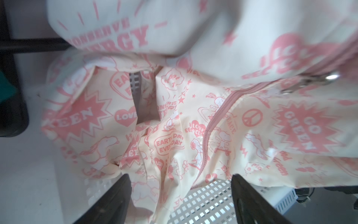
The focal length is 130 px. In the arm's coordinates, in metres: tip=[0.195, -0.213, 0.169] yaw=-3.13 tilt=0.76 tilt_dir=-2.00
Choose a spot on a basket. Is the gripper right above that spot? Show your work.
Basket: pixel (203, 200)
Where the gripper would land: (152, 158)
Offset right in the picture ≈ 0.121 m
Offset up in the picture ≈ -0.093 m
Picture right, in the arm's axes = (cos(yaw), sin(yaw)) = (cos(-3.13), sin(-3.13)) = (-1.000, -0.012)
Picture up, in the arm's axes = (-sin(yaw), cos(yaw)) = (0.012, -1.000)
Move = offset right × picture right + offset up × picture up = 0.121 × (-1.000, -0.012) + (-0.093) × (0.012, -1.000) = (-0.122, 0.092) m
Goal = tip + move = (0.195, -0.213) + (-0.122, 0.092) = (0.073, -0.121) m
Length of the move = √((-0.122)² + 0.092²) = 0.153 m
Lined up (within 0.02 m)? 0.153 ≥ 0.02, so no
